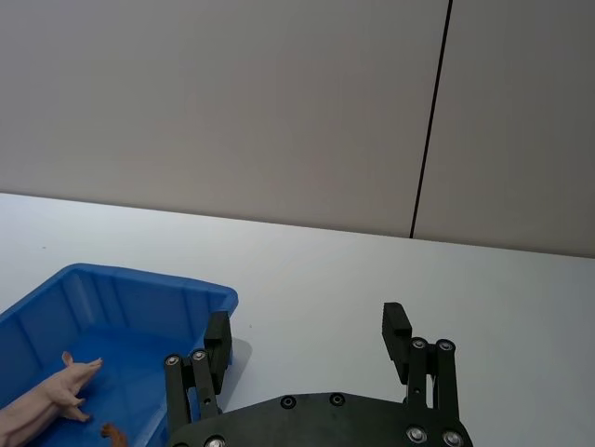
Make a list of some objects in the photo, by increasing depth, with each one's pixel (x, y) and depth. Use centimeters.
pink toy pig: [23, 419], 26.3 cm
blue plastic bin: [127, 318], 36.3 cm

